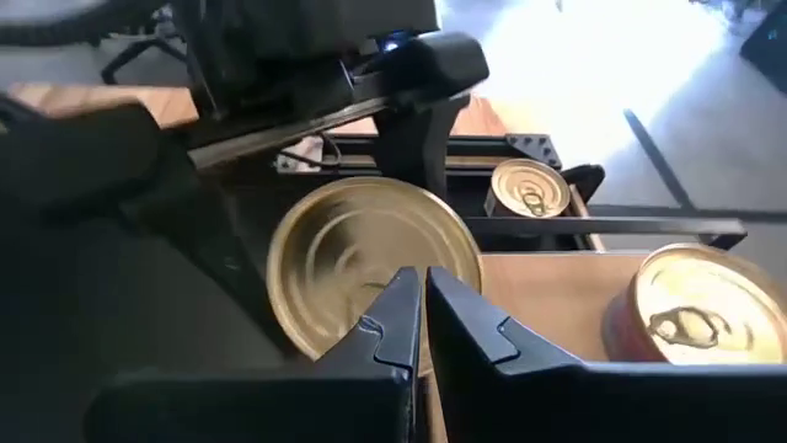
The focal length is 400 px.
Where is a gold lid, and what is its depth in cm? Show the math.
Position in the image: (708, 311)
Endpoints: (636, 303), (775, 303)
Apparent size = 775 - 636 = 139 px
True size ≈ 6.5 cm
Depth = focal length × true size / apparent size = 400 × 6.5 / 139 = 18.7 cm
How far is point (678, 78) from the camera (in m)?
2.575
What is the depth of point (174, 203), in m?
0.127
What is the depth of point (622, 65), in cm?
261.4
